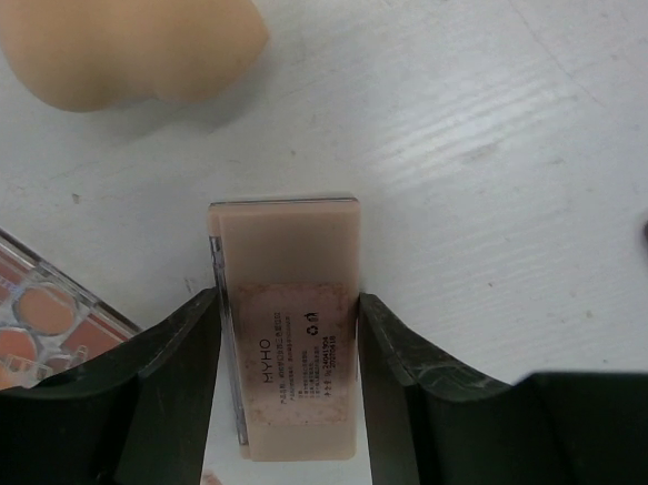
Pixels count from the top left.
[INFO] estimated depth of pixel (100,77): 9.2 cm.
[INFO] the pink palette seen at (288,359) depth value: 14.6 cm.
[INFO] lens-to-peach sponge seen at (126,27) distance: 8.6 cm.
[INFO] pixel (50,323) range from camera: 14.7 cm.
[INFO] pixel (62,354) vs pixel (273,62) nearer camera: Pixel (273,62).
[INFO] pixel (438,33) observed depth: 12.0 cm.
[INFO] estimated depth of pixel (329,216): 12.8 cm.
